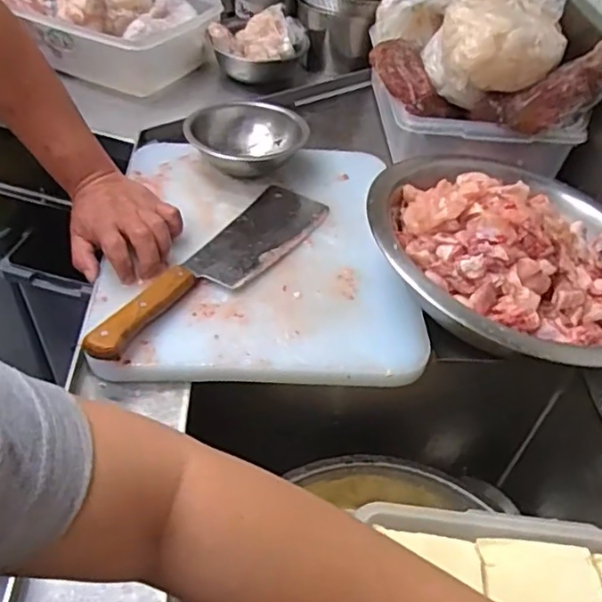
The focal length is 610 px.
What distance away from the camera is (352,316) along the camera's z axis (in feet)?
2.07

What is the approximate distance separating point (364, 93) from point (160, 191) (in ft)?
1.51

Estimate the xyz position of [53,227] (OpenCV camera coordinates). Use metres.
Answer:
(-0.490, -0.146, 1.204)

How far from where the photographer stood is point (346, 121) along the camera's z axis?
102.2 centimetres

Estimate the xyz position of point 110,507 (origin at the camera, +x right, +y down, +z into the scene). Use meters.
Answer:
(-0.079, 0.085, 0.251)

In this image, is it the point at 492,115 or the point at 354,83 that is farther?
the point at 354,83

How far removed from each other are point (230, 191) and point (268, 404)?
11.33 inches

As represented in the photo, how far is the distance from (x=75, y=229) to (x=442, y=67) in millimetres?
507

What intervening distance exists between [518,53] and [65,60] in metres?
0.72

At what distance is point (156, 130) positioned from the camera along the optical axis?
2.931 feet

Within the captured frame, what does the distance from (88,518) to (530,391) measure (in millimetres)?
555

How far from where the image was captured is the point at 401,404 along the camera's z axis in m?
0.69

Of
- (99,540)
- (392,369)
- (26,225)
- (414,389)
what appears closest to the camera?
(99,540)

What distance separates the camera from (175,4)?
3.561 feet

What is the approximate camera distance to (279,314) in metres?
0.63

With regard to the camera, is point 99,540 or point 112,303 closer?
point 99,540

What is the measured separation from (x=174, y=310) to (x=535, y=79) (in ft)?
1.76

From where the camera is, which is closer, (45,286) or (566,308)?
(566,308)

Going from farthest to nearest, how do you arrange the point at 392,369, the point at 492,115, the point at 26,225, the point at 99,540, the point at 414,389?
1. the point at 26,225
2. the point at 492,115
3. the point at 414,389
4. the point at 392,369
5. the point at 99,540

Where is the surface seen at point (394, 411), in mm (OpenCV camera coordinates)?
(107, 128, 701)

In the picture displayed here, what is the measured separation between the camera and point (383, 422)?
2.382 feet

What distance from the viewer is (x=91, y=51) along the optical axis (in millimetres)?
983

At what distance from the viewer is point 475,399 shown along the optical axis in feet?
2.27
